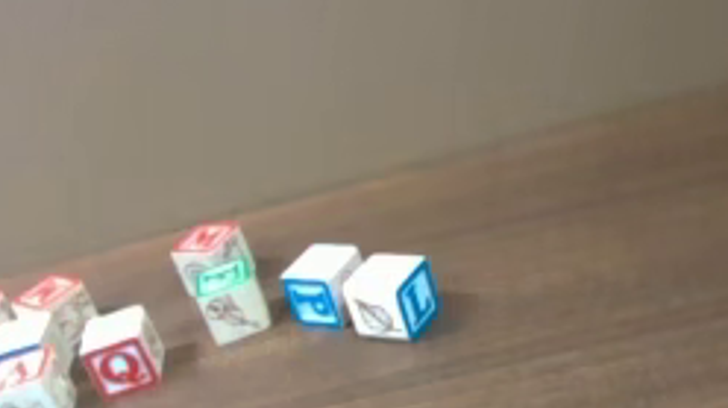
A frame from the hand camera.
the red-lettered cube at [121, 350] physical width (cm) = 3.6
